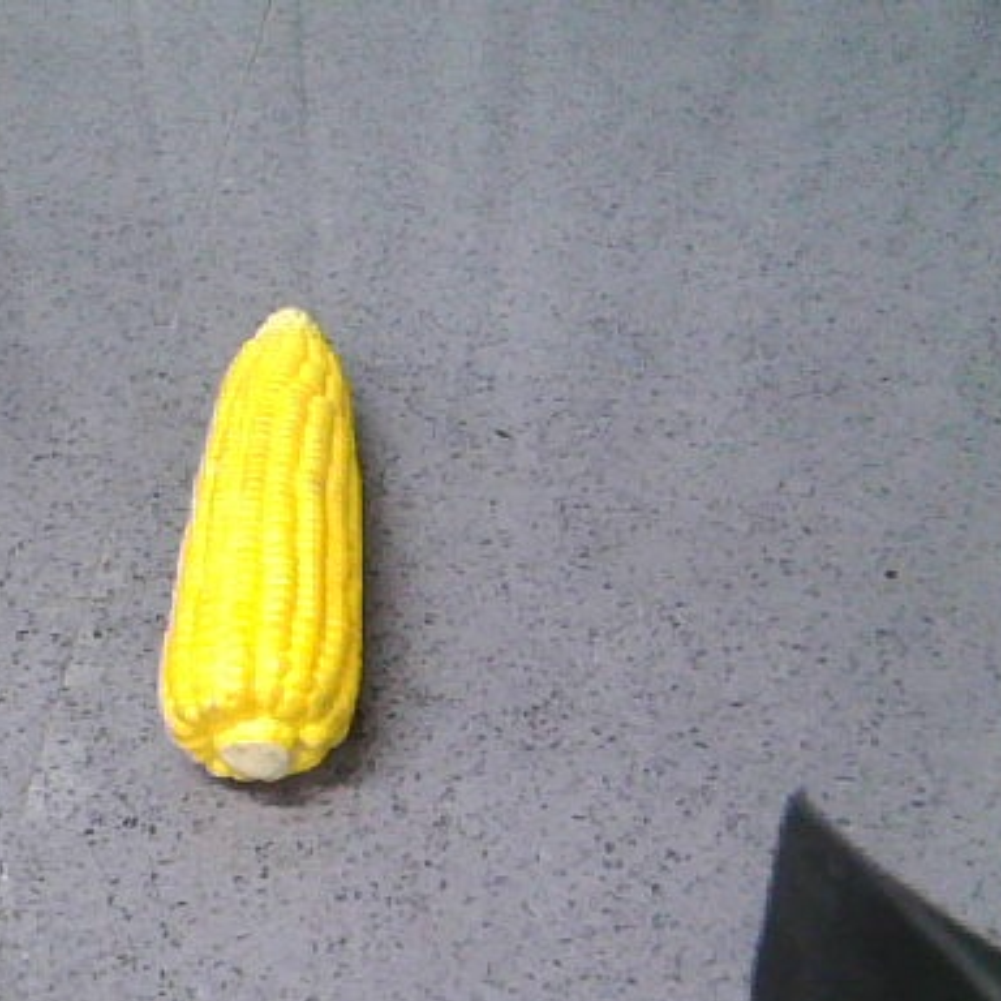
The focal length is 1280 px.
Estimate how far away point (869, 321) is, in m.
0.470
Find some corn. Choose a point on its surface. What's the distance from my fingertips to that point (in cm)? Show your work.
Where the fingertips would meet: pixel (345, 947), depth: about 11.7 cm
Corn: pixel (259, 676), depth: about 31.0 cm
Forward = object depth - fingertip depth = 31.0 - 11.7 = 19.3 cm
Right of the fingertips: about -1.6 cm
Down from the fingertips: about -1.2 cm
Total distance = sqrt(forward^2 + right^2 + down^2) = sqrt(19.3^2 + (-1.6)^2 + (-1.2)^2) = 19.4 cm
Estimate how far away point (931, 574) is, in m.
0.383
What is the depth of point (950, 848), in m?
0.320
